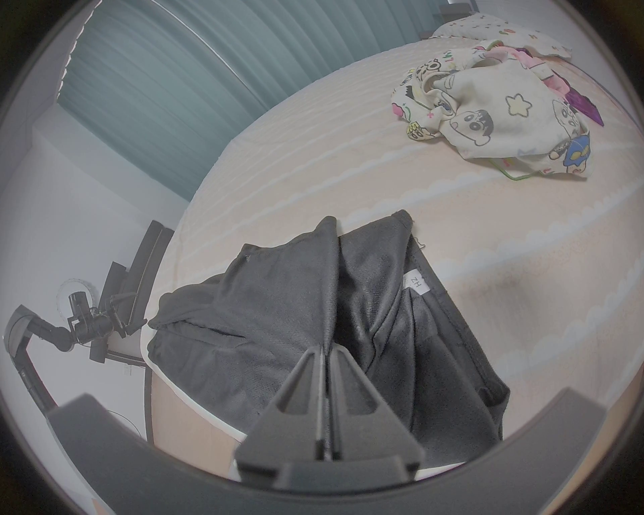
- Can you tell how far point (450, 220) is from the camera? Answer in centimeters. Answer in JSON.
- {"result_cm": 12}
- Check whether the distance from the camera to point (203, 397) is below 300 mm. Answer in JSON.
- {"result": true}
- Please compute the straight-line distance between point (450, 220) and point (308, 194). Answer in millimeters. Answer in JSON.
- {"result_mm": 174}
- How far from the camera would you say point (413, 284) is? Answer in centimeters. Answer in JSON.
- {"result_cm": 12}
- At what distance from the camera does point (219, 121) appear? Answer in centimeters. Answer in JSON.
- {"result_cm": 118}
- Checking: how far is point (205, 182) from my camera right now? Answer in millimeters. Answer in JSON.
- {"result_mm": 800}
